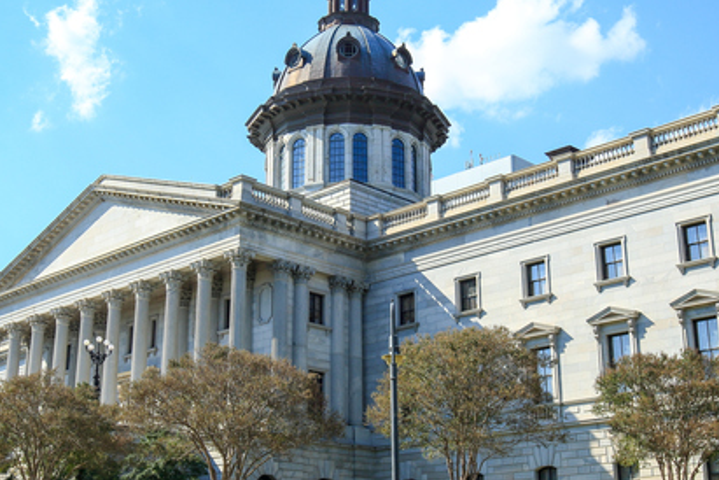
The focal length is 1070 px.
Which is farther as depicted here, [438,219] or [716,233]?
[438,219]

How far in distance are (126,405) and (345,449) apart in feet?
40.1

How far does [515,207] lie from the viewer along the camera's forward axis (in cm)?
4474

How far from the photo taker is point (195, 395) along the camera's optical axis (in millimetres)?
36066

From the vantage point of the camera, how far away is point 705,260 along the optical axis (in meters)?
38.2

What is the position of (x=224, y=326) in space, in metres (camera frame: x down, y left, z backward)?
(3.94, 6.13, -48.56)

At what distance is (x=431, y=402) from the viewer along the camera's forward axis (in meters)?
36.3

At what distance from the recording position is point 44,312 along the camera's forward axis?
55723 mm

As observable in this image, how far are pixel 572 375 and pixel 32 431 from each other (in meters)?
20.0

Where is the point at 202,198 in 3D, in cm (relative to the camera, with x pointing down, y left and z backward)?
(-182, 697, -4721)

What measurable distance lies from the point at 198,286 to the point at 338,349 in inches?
270

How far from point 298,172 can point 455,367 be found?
2706 cm

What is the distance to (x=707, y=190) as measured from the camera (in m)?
38.9

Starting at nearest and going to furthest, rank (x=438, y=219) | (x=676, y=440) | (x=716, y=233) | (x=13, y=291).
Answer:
1. (x=676, y=440)
2. (x=716, y=233)
3. (x=438, y=219)
4. (x=13, y=291)

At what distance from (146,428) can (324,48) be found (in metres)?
31.3

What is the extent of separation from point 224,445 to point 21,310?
84.5ft

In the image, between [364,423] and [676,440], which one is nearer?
[676,440]

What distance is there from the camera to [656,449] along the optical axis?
3222 cm

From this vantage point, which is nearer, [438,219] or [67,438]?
[67,438]

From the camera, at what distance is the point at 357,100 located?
6055 cm

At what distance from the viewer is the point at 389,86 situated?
6120 cm

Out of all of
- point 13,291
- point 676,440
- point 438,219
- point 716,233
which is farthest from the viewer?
point 13,291

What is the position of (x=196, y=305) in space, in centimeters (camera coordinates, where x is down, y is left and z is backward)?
(290, 720, -4724)
